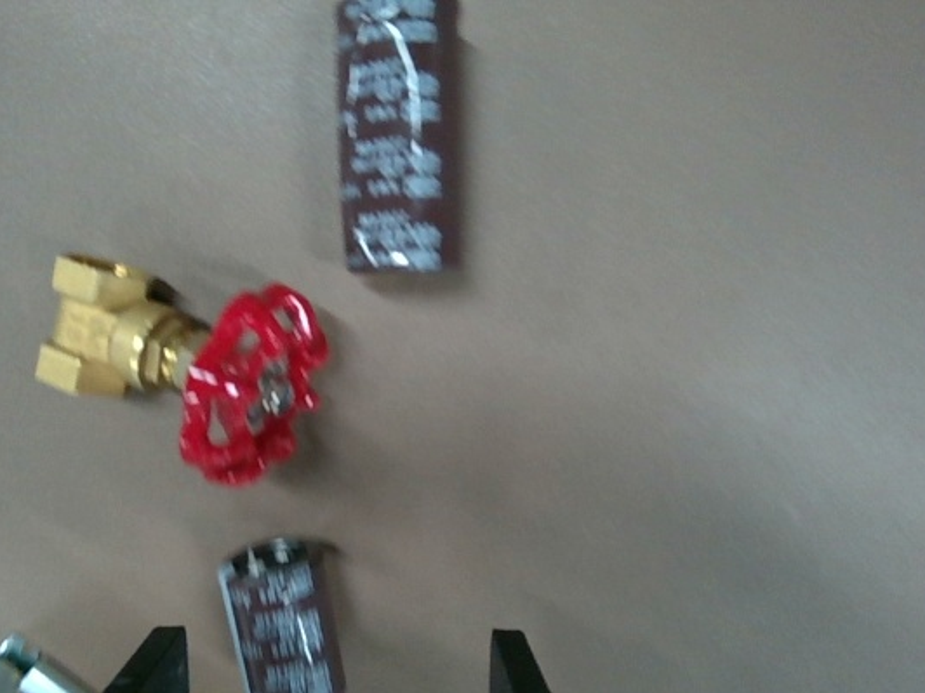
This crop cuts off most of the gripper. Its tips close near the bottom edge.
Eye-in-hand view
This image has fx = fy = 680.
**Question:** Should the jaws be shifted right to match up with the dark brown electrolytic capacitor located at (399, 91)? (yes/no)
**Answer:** Yes.

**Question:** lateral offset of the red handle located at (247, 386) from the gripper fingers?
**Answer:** 0.019 m left.

